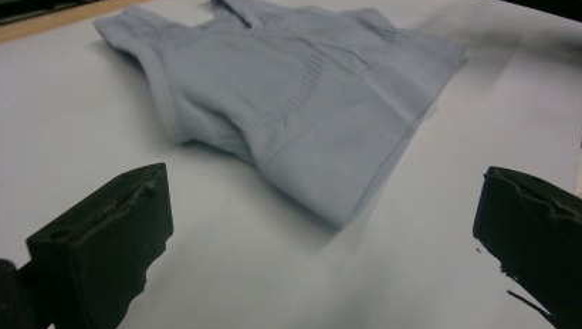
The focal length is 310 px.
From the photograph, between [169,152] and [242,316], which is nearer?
[242,316]

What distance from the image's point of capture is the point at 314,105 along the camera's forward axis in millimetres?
230

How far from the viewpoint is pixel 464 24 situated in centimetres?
41.4

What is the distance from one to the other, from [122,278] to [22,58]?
34.9 cm

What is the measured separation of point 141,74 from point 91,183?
0.135 m

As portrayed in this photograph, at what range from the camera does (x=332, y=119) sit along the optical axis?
0.226 meters

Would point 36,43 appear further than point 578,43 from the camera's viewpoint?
No

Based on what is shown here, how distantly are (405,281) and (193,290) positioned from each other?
4.43 inches

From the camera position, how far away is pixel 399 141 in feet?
0.787

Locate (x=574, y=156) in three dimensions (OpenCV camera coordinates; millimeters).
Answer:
(228, -6, 244)

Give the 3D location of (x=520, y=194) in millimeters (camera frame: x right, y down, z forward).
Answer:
(55, 7, 72)

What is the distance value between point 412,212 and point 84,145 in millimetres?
235

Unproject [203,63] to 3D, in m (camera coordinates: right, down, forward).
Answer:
(-0.068, -0.079, 0.240)

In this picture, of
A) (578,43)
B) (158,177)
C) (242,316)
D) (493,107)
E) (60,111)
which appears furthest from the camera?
(578,43)

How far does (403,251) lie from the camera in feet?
0.587

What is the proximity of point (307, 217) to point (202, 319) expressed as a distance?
0.264 ft

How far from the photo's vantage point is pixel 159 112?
0.693 feet

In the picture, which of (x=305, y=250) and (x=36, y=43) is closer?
(x=305, y=250)

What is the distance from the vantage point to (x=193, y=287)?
0.159 meters

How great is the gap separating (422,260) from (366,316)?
0.049m

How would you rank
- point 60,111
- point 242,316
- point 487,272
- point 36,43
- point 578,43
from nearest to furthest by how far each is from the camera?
point 242,316 → point 487,272 → point 60,111 → point 36,43 → point 578,43

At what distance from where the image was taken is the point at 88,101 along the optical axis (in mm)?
261

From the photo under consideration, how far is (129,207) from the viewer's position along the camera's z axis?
6.8 centimetres
